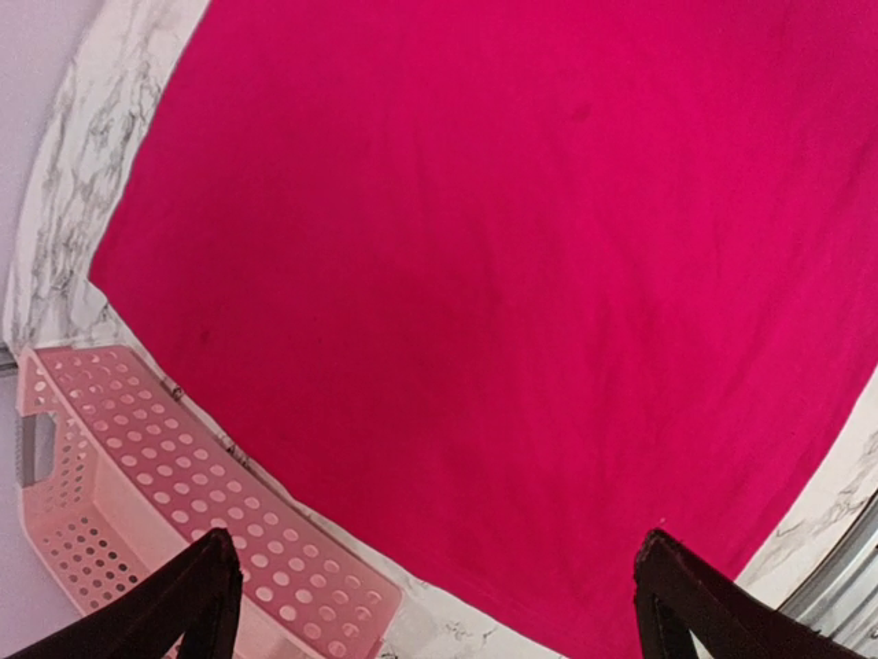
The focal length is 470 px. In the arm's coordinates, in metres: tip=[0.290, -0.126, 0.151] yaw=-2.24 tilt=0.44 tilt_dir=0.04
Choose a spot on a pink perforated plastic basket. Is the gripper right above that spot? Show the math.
Pink perforated plastic basket: at (141, 481)
Where the gripper would land: (518, 406)
Offset right in the picture ≈ -0.180 m
Offset up in the picture ≈ -0.042 m
Picture right, in the arm's axes = (cos(yaw), sin(yaw)) = (cos(-2.24), sin(-2.24)) = (-0.620, -0.784)
Picture up, in the arm's axes = (-sin(yaw), cos(yaw)) = (0.784, -0.620)
Move = offset right * picture right + offset up * picture up = -0.180 * (-0.620, -0.784) + (-0.042) * (0.784, -0.620) = (0.079, 0.167) m
Target = tip + move = (0.290, -0.126) + (0.079, 0.167) = (0.369, 0.041) m
Length of the move = sqrt(0.079^2 + 0.167^2) = 0.185 m
Lined up (within 0.02 m)? 0.185 >= 0.02, so no
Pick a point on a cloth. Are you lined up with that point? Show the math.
Cloth: at (513, 273)
Where the gripper would land: (518, 406)
Offset right in the picture ≈ -0.003 m
Offset up in the picture ≈ 0.062 m
Picture right, in the arm's axes = (cos(yaw), sin(yaw)) = (cos(-2.24), sin(-2.24)) = (-0.620, -0.784)
Picture up, in the arm's axes = (-sin(yaw), cos(yaw)) = (0.784, -0.620)
Move = offset right * picture right + offset up * picture up = -0.003 * (-0.620, -0.784) + 0.062 * (0.784, -0.620) = (0.050, -0.036) m
Target = tip + move = (0.290, -0.126) + (0.050, -0.036) = (0.340, -0.162) m
Length of the move = sqrt(0.050^2 + (-0.036)^2) = 0.062 m
Lined up (within 0.02 m)? 0.062 >= 0.02, so no
